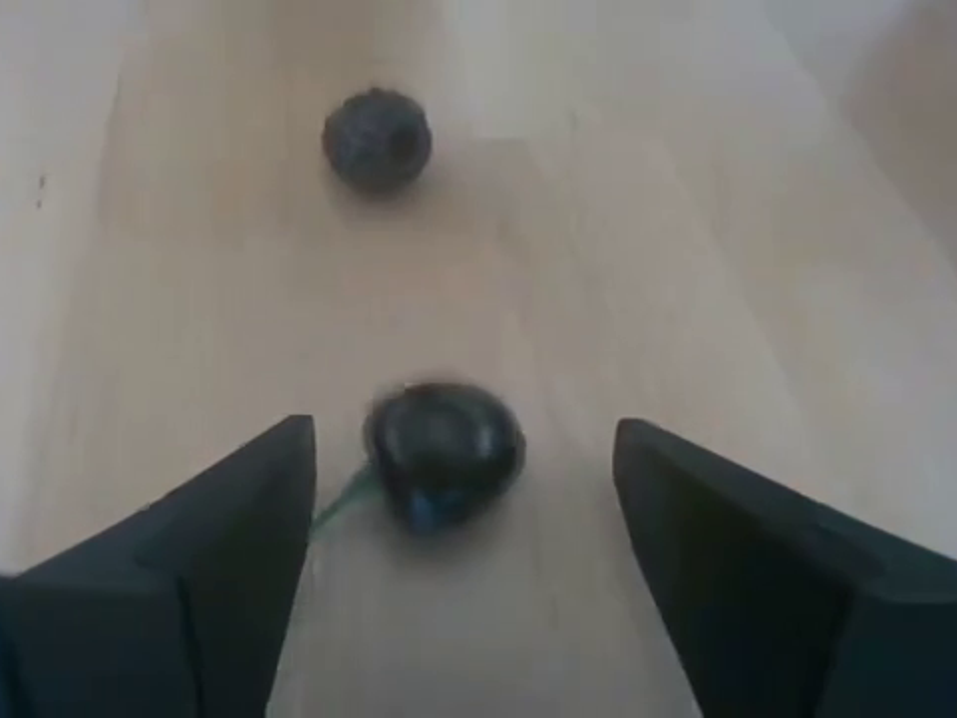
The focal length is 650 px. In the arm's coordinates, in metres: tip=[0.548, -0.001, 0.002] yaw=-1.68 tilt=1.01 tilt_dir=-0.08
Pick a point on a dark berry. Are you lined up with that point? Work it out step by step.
Dark berry: at (445, 453)
Spot straight below the gripper: (463, 464)
Error right in the image ≈ -0.003 m
Error up in the image ≈ -0.006 m
Image right, in the arm's axes = (cos(yaw), sin(yaw)) = (cos(-1.68), sin(-1.68)) = (-0.109, -0.994)
Image up, in the arm's axes = (-sin(yaw), cos(yaw)) = (0.994, -0.109)
Move = error right × image right + error up × image up = -0.003 × (-0.109, -0.994) + (-0.006) × (0.994, -0.109) = (-0.006, 0.004) m
Goal = tip + move = (0.548, -0.001) + (-0.006, 0.004) = (0.542, 0.003) m
Distance to move = √((-0.006)² + 0.004²) = 0.007 m
Lined up (within 0.02 m)? 0.007 < 0.02, so yes
